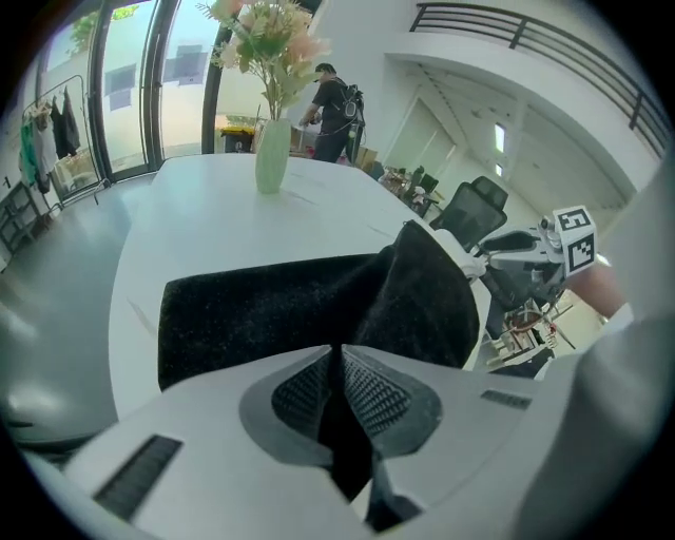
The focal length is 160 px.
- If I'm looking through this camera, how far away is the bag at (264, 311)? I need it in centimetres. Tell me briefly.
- Estimated at 13.4 cm.
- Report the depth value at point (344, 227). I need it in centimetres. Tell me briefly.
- Somewhere near 28.4 cm.
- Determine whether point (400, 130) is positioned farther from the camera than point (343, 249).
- yes
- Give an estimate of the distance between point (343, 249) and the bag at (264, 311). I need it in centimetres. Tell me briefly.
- Estimated: 14.8 cm.
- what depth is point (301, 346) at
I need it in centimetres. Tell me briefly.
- Depth: 12.7 cm.
